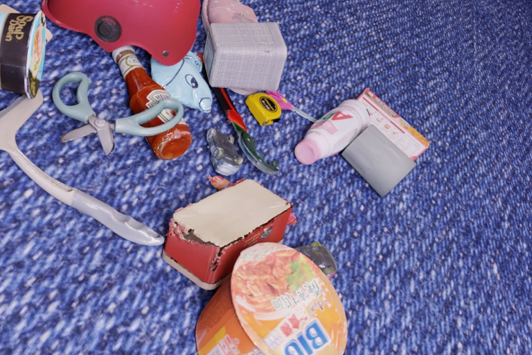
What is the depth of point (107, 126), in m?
0.826
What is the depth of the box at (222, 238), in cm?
80.0
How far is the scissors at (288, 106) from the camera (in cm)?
114.6
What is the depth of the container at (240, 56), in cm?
103.5
